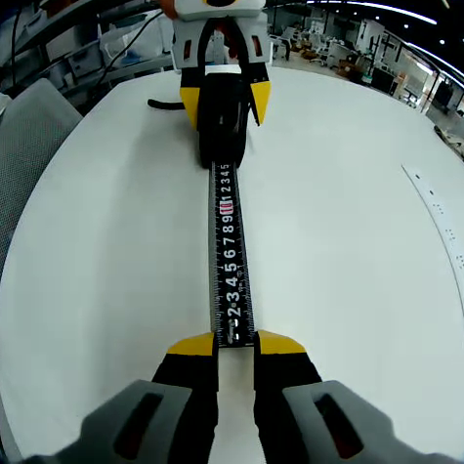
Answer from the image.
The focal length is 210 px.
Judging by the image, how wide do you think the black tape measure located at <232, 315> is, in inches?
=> Maybe 1 in.
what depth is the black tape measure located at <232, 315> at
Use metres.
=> It's 0.12 m away.
